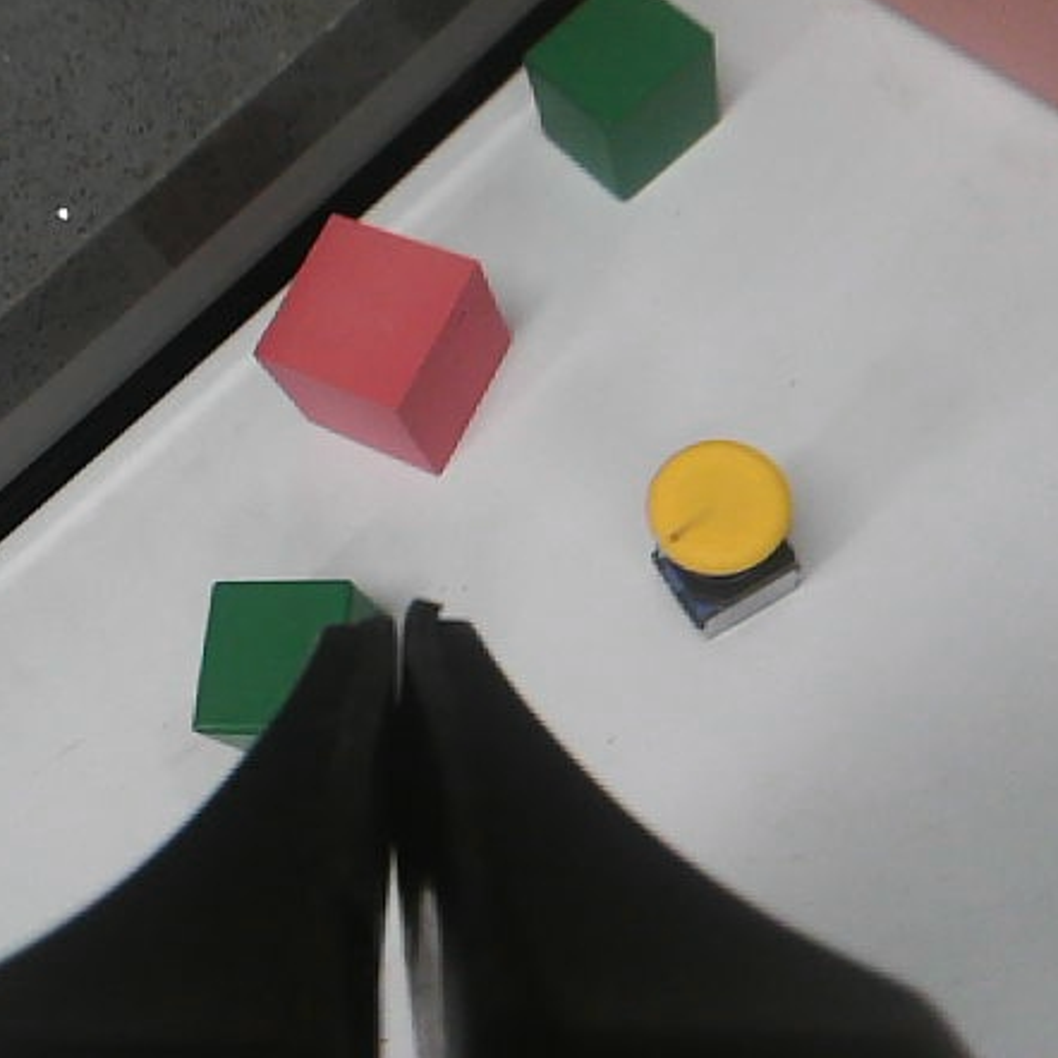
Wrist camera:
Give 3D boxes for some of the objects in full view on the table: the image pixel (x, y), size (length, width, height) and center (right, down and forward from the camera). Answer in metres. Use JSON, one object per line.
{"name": "red cube", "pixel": [391, 343], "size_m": [0.065, 0.063, 0.059], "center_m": [-0.049, -0.061, 0.415]}

